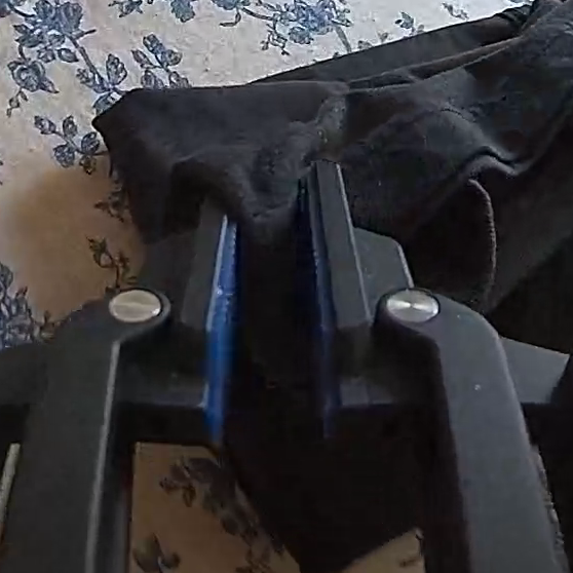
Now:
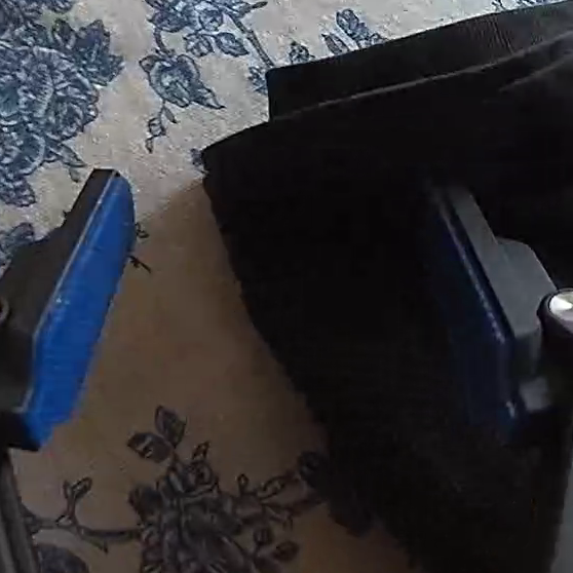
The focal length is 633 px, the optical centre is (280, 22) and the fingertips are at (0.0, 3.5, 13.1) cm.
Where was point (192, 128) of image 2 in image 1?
[38, 106]
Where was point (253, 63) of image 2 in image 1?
[80, 67]
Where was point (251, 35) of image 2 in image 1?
[82, 50]
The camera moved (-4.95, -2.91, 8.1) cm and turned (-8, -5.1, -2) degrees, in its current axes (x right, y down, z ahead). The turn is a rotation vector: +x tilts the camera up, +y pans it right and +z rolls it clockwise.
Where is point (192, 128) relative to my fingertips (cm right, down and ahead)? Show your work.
Same point in image 1: (38, 106)
Lens distortion: large, but it mostly cancels out here
With the camera's turn undone = (38, 106) rotated by (8, 5.1, 2) degrees = (101, 9)
Disparity in y = 9 - 128 = -119 px
Pixels from centre = 9 - 22 = -13 px
Depth = (focal length * move down - pixels from centre * move ahead) / disparity = (633 * (-2.91) - (-13) * 8.1) / (-119) = (-1842.03 - (-105.3)) / (-119) = -1736.73 / (-119) = 14.6 cm
Right of the camera = (x - centre x) * depth / focal length = (192 - 280) * 14.6 / 633 = -2.0 cm
Down from the camera = (y - centre y) * depth / focal length = (128 - 22) * 14.6 / 633 = 2.4 cm
Offset = (right, down, depth) - fingertips = (-2.0, 2.4, 14.6) - (0.0, 3.5, 13.1) = (-2.0, -1.1, 1.5) cm
Between the fingers? no
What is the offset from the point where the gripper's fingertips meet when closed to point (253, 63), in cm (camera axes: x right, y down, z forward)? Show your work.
Same point in image 1: (80, 67)
Lens distortion: too large to triangulate
Estimated depth ≈ 16.3 cm
Right of the camera = (x - centre x) * depth / focal length = (253 - 280) * 16.3 / 633 = -0.7 cm
Down from the camera = (y - centre y) * depth / focal length = (63 - 22) * 16.3 / 633 = 1.1 cm
Offset = (right, down, depth) - fingertips = (-0.7, 1.1, 16.3) - (0.0, 3.5, 13.1) = (-0.7, -2.4, 3.2) cm
Between the fingers? no
